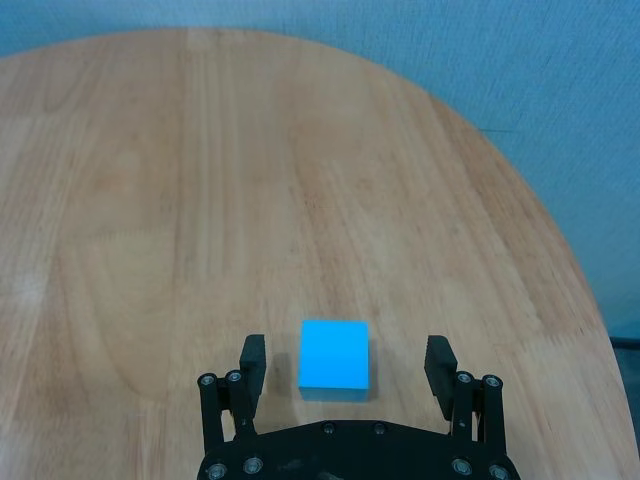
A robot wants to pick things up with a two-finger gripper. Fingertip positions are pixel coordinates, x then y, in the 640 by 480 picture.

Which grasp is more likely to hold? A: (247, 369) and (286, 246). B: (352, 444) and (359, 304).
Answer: B

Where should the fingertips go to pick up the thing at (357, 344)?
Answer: [[280, 366], [388, 368]]

